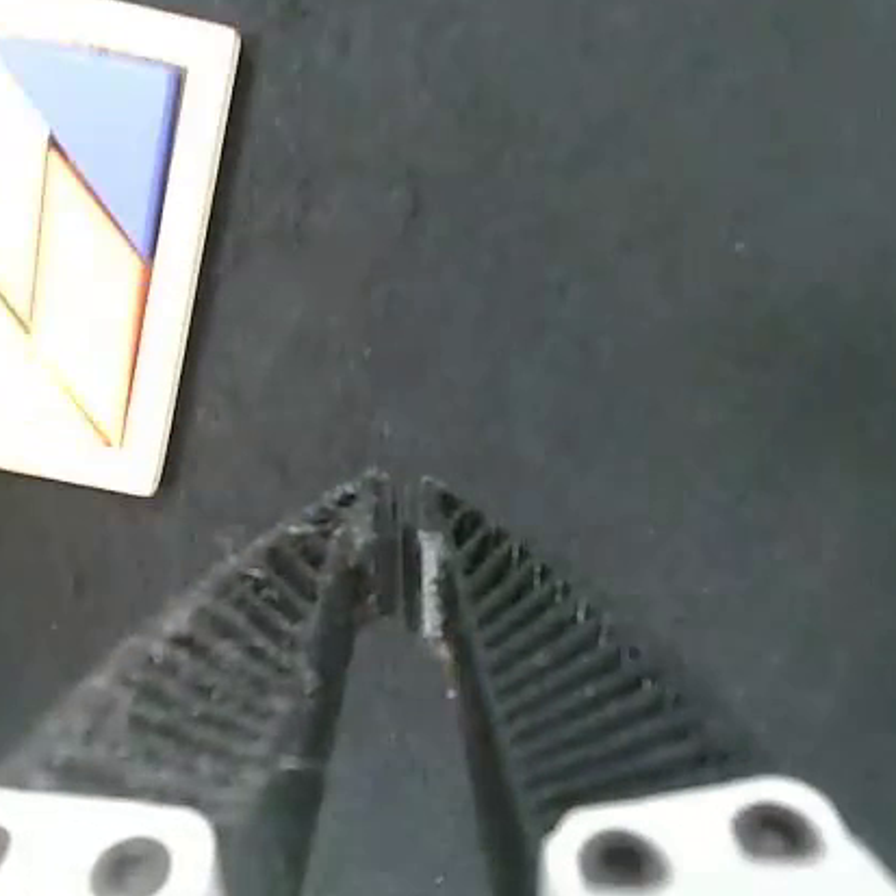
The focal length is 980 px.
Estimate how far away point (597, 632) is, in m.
0.100
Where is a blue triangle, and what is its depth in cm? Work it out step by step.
Pixel: (107, 105)
Endpoints: (65, 154), (180, 73)
Size in the image = √((180 - 65)² + (154 - 73)²) = 141 px
Real size ≈ 3.5 cm
Depth = focal length · real size / size in the image = 980 · 3.5 / 141 = 24.3 cm
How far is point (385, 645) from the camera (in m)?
0.266
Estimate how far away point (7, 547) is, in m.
0.259
